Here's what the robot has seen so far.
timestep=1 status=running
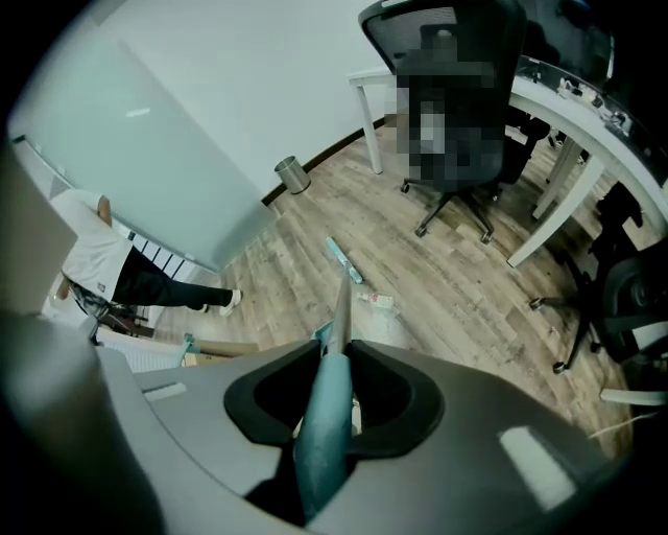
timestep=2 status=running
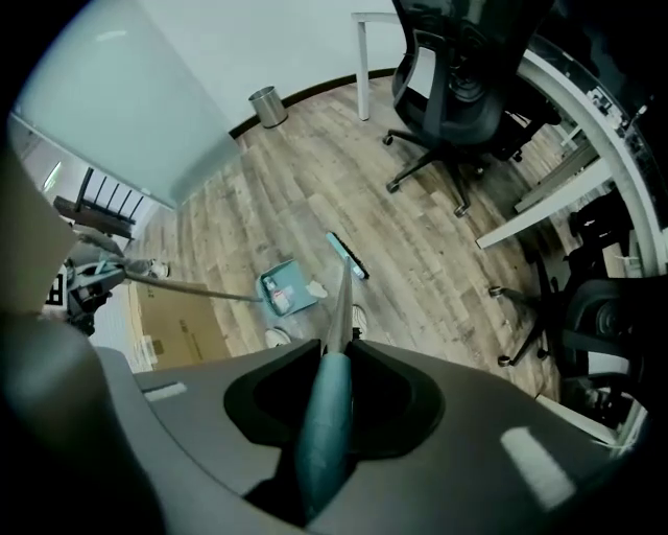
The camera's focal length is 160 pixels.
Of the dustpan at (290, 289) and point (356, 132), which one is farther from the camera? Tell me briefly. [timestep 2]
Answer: As for point (356, 132) and the dustpan at (290, 289), the farther away is point (356, 132).
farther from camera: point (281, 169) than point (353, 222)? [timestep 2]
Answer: yes
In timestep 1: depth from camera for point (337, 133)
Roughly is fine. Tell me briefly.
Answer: The distance between the lens and point (337, 133) is 139 centimetres.
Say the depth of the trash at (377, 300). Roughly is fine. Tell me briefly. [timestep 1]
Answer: Relative to the camera, the trash at (377, 300) sits at a depth of 78 centimetres.
